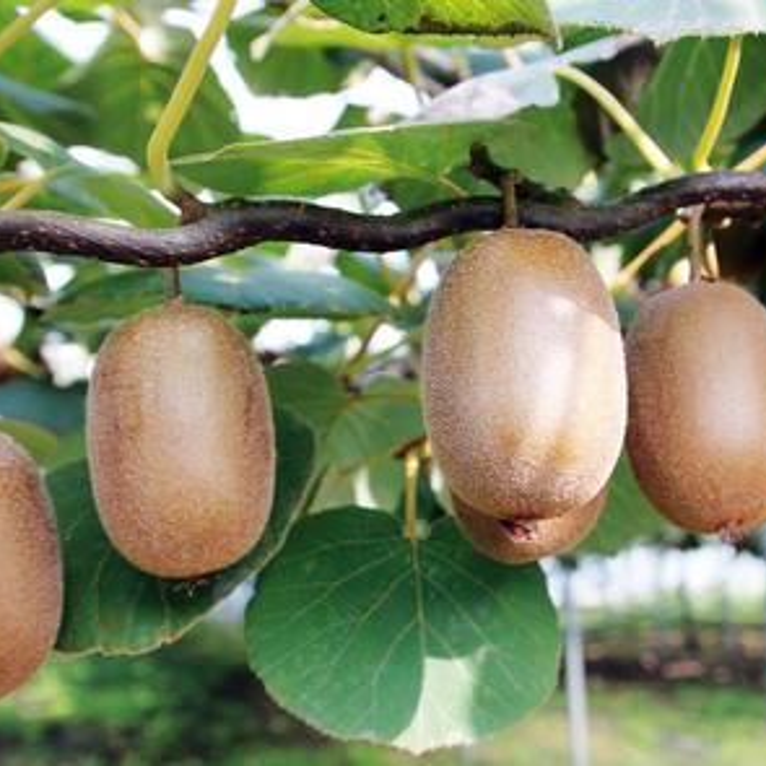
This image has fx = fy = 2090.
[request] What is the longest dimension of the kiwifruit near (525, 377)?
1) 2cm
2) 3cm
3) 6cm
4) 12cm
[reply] 3
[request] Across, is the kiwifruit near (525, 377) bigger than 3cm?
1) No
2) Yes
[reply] 2
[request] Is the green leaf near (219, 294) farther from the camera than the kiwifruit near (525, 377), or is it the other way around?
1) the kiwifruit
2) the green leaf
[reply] 2
